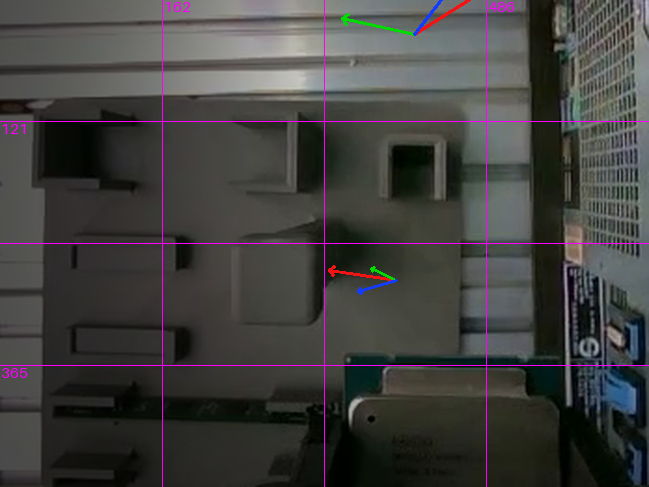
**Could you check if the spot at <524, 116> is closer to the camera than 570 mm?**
Yes.

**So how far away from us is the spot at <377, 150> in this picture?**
379 mm.

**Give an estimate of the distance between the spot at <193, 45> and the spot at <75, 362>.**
177 mm.

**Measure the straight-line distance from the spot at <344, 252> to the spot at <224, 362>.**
85 mm.

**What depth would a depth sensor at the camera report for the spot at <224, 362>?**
398 mm.

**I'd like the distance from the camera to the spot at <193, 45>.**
393 mm.

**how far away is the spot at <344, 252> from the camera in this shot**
386 mm.

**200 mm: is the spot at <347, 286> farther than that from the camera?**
Yes.

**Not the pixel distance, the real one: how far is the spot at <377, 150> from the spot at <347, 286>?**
72 mm.

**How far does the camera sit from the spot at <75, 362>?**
405 mm.

